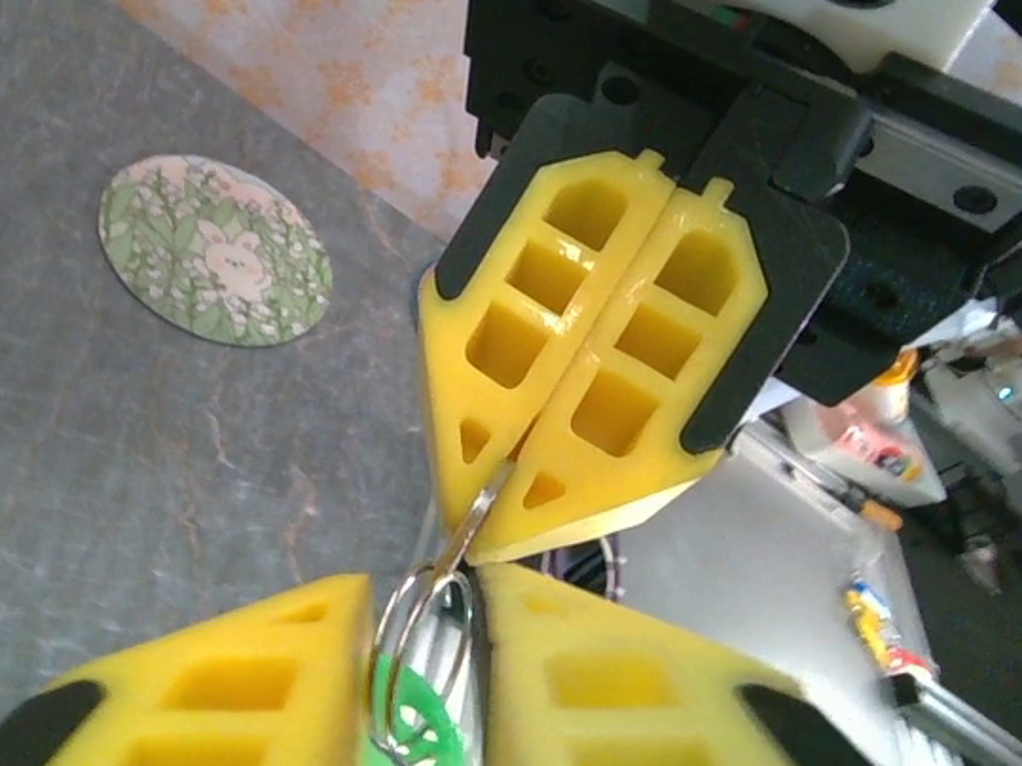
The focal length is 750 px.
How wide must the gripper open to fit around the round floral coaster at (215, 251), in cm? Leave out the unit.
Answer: 18.0
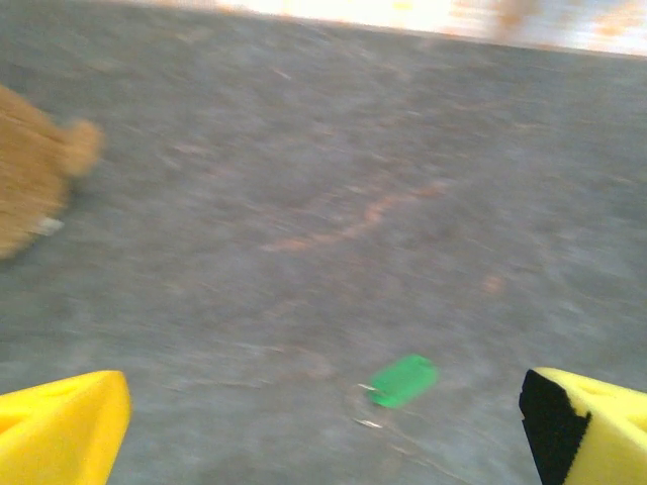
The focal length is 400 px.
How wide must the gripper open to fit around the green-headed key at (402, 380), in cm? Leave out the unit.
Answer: 2.7
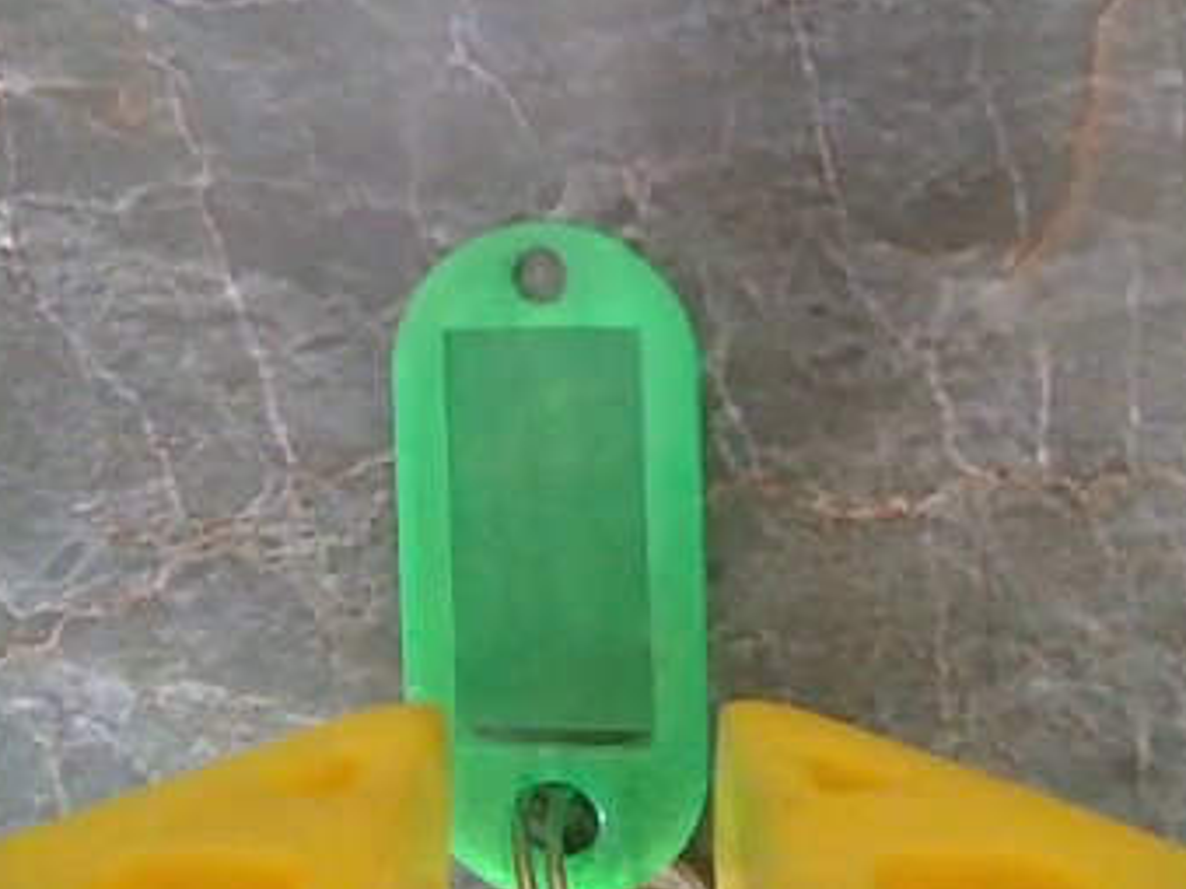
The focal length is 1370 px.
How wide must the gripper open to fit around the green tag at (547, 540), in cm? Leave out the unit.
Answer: 2.3
